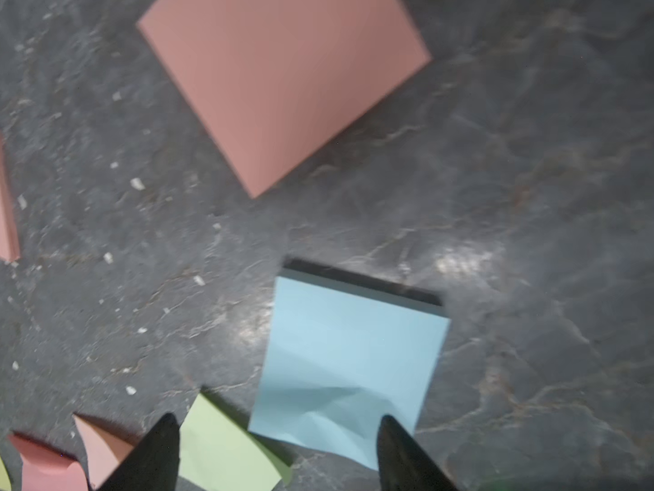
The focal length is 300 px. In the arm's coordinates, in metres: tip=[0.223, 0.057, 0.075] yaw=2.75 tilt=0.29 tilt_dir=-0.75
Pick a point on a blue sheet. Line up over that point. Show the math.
Blue sheet: at (357, 341)
Going straight down, the gripper lands at: (317, 319)
Offset right in the image ~ 0.020 m
Offset up in the image ~ -0.008 m
Image right, in the arm's axes = (cos(yaw), sin(yaw)) = (cos(2.75), sin(2.75)) = (-0.924, 0.382)
Image up, in the arm's axes = (-sin(yaw), cos(yaw)) = (-0.382, -0.924)
Move = offset right * image right + offset up * image up = 0.020 * (-0.924, 0.382) + (-0.008) * (-0.382, -0.924) = (-0.015, 0.015) m
Goal = tip + move = (0.223, 0.057) + (-0.015, 0.015) = (0.208, 0.072) m
Distance to move = sqrt((-0.015)**2 + 0.015**2) = 0.021 m
Lined up to begin with (within 0.02 m)? 0.021 >= 0.02, so no
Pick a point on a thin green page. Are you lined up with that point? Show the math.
Thin green page: at (227, 462)
Going straight down, the gripper lands at: (317, 319)
Offset right in the image ~ -0.060 m
Offset up in the image ~ -0.124 m
Image right, in the arm's axes = (cos(yaw), sin(yaw)) = (cos(2.75), sin(2.75)) = (-0.924, 0.382)
Image up, in the arm's axes = (-sin(yaw), cos(yaw)) = (-0.382, -0.924)
Move = offset right * image right + offset up * image up = -0.060 * (-0.924, 0.382) + (-0.124) * (-0.382, -0.924) = (0.103, 0.092) m
Goal = tip + move = (0.223, 0.057) + (0.103, 0.092) = (0.326, 0.149) m
Distance to move = sqrt(0.103**2 + 0.092**2) = 0.138 m
Lined up (within 0.02 m)? 0.138 >= 0.02, so no
